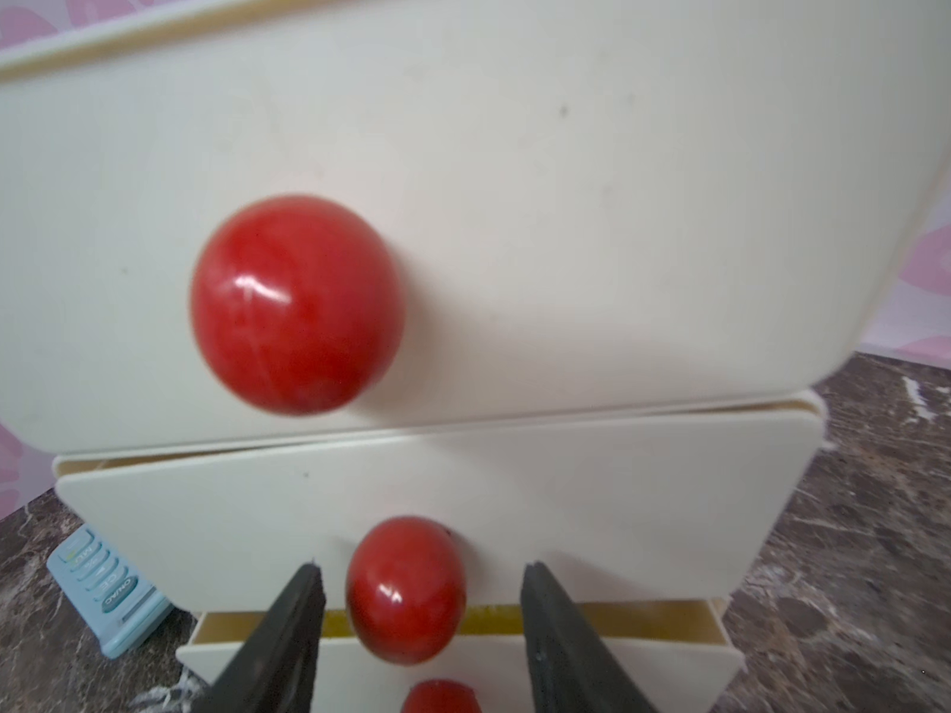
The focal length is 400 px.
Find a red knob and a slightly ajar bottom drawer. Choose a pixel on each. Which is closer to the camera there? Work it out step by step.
Red knob: pixel (405, 570), depth ≈ 9.1 cm
Slightly ajar bottom drawer: pixel (666, 640), depth ≈ 11.7 cm
Compare the depths: 9.1 < 11.7
Closer: red knob
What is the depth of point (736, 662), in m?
0.117
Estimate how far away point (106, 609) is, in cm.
20.8
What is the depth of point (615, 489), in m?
0.094
